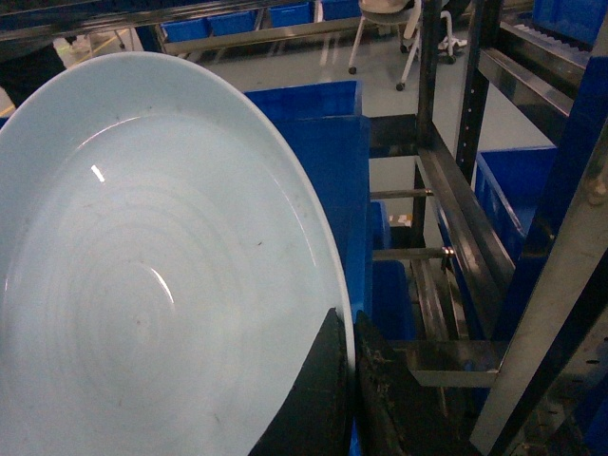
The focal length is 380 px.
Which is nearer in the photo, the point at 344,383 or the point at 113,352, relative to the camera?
the point at 344,383

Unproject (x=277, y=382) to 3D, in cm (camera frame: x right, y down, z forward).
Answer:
(-0.9, 4.1, 10.5)

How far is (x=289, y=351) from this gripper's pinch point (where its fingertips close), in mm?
18

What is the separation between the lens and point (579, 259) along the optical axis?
25.4 centimetres

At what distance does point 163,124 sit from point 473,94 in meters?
0.888

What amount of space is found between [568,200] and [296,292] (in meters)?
0.227

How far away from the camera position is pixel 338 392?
7.1cm

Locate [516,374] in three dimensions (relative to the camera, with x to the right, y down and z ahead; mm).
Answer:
(214, 145, 393)

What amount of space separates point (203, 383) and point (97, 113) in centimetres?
10.1

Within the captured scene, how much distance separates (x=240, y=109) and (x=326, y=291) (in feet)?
0.174

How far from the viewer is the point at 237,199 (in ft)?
0.378

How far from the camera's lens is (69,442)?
0.135m

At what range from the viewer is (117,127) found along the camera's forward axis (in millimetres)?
136

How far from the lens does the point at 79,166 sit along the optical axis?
145mm

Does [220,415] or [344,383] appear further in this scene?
[220,415]

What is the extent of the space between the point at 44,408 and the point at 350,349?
0.128 meters

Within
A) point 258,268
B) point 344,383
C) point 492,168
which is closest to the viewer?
point 344,383

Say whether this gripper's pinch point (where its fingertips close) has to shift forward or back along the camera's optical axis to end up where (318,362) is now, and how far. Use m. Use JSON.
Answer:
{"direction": "back", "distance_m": 0.025}

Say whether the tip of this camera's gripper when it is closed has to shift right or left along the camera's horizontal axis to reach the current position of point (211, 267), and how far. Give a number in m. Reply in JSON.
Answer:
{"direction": "left", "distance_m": 0.040}

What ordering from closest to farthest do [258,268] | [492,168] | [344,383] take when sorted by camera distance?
[344,383], [258,268], [492,168]

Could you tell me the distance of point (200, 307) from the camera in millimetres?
120

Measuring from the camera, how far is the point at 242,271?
0.114m

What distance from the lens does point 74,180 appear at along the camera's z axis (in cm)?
14.6

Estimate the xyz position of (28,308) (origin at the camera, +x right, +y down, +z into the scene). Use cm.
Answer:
(-11.3, 2.9, 15.0)

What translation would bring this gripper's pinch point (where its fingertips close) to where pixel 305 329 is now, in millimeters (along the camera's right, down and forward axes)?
(-10, 2, 1)
